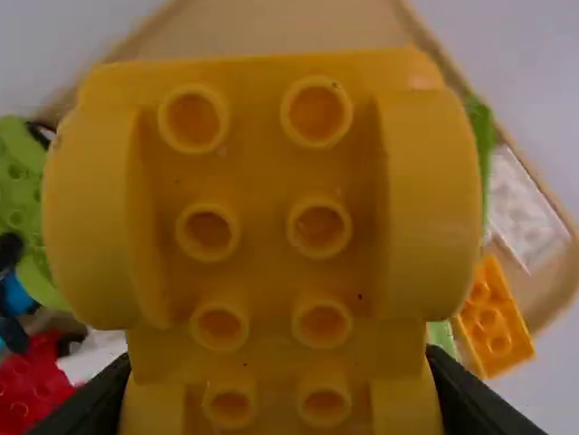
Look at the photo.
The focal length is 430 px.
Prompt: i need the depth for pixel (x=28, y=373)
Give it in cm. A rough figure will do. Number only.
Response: 21

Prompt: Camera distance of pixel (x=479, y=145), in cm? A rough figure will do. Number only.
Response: 20

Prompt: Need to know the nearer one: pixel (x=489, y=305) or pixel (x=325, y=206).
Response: pixel (x=325, y=206)

